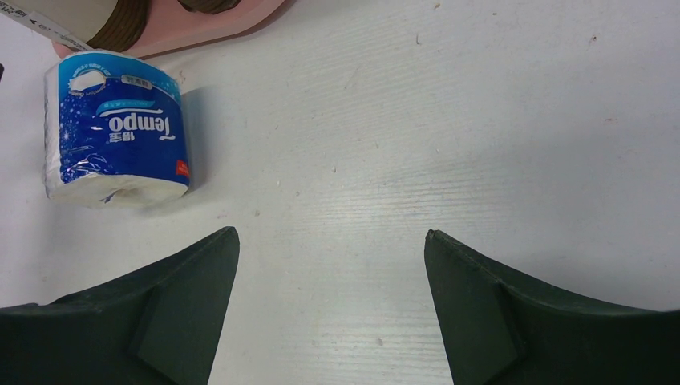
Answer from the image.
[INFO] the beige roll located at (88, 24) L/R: left
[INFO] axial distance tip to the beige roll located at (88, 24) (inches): 9.9
